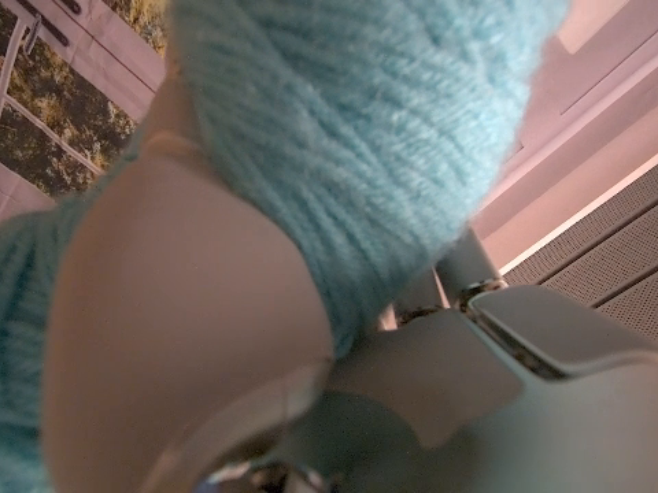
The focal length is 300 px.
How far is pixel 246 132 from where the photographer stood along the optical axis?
0.07 meters

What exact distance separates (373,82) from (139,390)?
7.2 cm

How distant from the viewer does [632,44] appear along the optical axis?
427 millimetres

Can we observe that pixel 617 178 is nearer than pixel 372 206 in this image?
No

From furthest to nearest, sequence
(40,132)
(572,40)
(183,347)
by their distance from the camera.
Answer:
(40,132)
(572,40)
(183,347)

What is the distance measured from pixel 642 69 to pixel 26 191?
0.98 metres

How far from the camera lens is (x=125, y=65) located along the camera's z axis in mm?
437

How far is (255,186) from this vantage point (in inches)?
2.65

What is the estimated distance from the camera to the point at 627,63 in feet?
1.43

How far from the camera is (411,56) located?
0.07 meters

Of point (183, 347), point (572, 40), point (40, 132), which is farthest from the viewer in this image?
point (40, 132)

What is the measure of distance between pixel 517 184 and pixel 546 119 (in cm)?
8.9

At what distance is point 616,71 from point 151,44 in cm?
64.0

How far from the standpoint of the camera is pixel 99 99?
456 mm

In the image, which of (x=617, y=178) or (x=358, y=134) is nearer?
(x=358, y=134)

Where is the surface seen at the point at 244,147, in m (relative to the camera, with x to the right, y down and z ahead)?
(-0.019, -0.021, 0.068)

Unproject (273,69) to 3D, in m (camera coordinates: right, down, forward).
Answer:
(-0.012, -0.035, 0.066)

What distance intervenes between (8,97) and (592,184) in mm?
920

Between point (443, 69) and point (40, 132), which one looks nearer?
point (443, 69)

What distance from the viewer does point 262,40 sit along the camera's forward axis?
66 millimetres

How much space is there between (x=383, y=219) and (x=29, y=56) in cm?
63.6

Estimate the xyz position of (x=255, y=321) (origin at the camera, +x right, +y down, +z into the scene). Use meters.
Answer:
(-0.014, 0.013, 0.058)

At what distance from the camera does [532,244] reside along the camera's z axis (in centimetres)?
53.6
